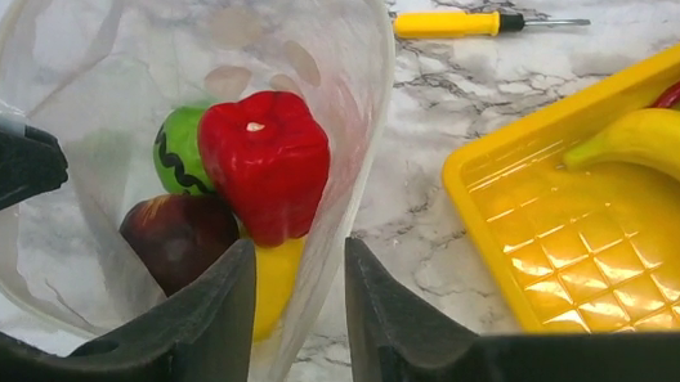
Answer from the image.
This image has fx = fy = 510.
### What's the approach distance from the fingertips to the yellow tray at (612, 247) (cm)?
About 11 centimeters.

### Tell the distance of the fingers tips to the red pepper at (262, 143). Use cm.
I'd put it at 12 centimeters.

### Estimate the left/right move needed to align the gripper with the yellow tray at (612, 247). Use cm.
21 centimeters right, roughly.

